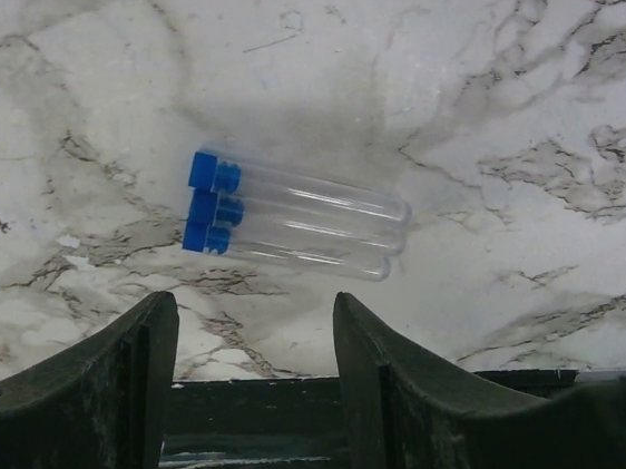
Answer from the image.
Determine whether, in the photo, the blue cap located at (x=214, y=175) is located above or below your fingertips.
above
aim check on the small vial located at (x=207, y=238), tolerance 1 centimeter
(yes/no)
no
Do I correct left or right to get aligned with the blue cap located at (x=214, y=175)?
left
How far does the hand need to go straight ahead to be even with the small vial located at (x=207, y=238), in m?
0.036 meters
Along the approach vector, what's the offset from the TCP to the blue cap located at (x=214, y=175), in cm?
4.5 centimeters
